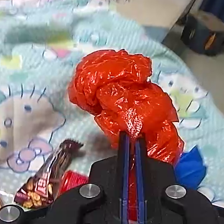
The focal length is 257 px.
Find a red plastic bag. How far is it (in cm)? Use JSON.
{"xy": [121, 90], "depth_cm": 14.6}
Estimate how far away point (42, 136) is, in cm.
23.7
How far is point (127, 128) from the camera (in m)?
0.128
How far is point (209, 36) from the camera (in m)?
1.774
